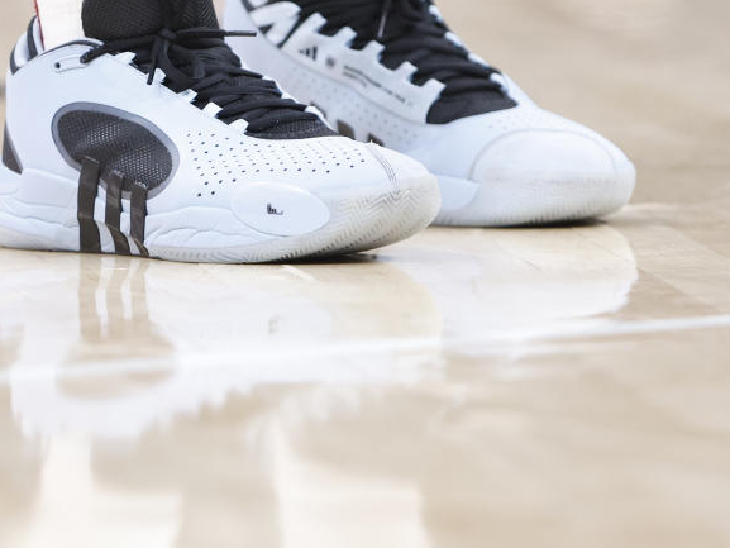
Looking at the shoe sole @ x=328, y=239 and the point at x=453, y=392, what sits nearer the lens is the point at x=453, y=392.
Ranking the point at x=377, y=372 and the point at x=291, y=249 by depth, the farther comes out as the point at x=291, y=249.
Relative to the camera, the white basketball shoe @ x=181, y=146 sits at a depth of 1.64 m.
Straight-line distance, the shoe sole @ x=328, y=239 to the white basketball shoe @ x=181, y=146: 0.11 m.
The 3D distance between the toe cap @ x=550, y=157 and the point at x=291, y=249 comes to 0.23 m.
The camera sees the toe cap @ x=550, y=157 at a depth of 1.74 m.
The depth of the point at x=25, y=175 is 1.68 m.
